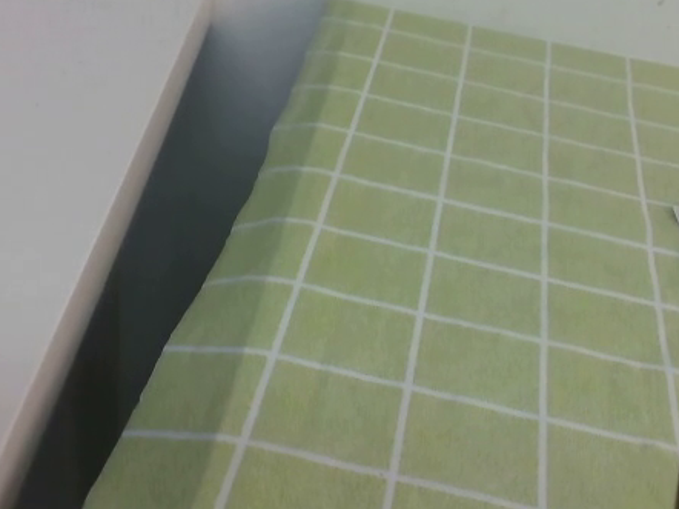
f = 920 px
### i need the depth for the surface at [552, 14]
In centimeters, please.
57.4

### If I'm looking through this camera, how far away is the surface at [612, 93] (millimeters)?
548

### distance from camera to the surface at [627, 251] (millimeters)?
423

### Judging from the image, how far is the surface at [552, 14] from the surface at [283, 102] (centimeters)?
18.6

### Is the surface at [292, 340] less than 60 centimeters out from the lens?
yes

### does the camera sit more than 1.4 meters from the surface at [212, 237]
no

